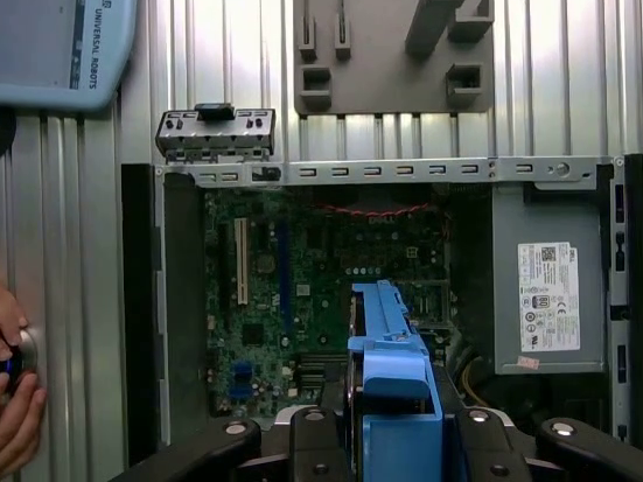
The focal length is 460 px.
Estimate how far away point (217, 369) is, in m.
0.470
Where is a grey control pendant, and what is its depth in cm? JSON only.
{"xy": [51, 5], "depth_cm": 45.6}
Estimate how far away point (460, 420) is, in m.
0.109
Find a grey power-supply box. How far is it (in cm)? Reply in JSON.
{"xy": [547, 284], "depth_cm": 32.8}
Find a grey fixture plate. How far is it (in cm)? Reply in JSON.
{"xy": [390, 15], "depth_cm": 47.7}
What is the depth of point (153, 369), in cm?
31.5
